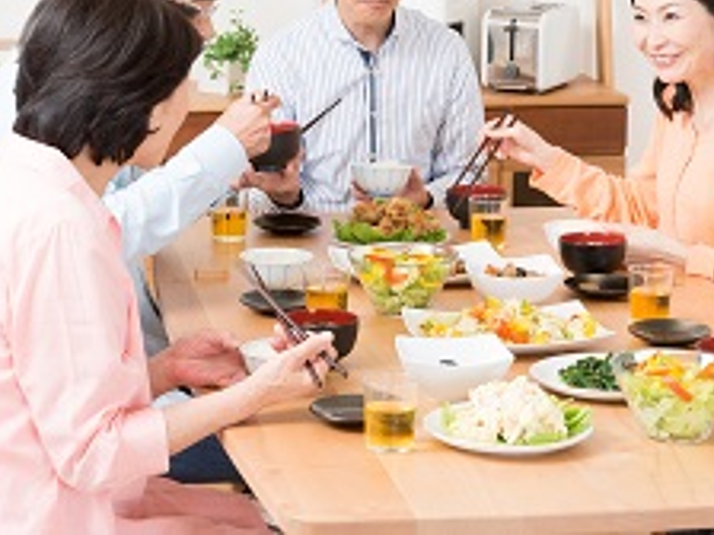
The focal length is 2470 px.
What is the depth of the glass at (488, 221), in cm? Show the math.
Endpoints: (498, 192), (498, 251)
True size ≈ 10.4 cm
Size in pixels = 251 - 192 = 59 px
Depth = focal length × true size / size in pixels = 2470 × 10.4 / 59 = 435.4 cm
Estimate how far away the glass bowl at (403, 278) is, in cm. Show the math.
Endpoints: (352, 261), (454, 261)
True size ≈ 16.1 cm
Size in pixels = 454 - 352 = 102 px
Depth = focal length × true size / size in pixels = 2470 × 16.1 / 102 = 389.9 cm
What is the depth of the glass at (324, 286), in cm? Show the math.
Endpoints: (326, 263), (326, 309)
True size ≈ 6.9 cm
Size in pixels = 309 - 263 = 46 px
Depth = focal length × true size / size in pixels = 2470 × 6.9 / 46 = 370.5 cm
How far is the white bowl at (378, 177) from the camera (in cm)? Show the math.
Endpoints: (351, 179), (410, 179)
True size ≈ 11.4 cm
Size in pixels = 410 - 351 = 59 px
Depth = focal length × true size / size in pixels = 2470 × 11.4 / 59 = 477.3 cm
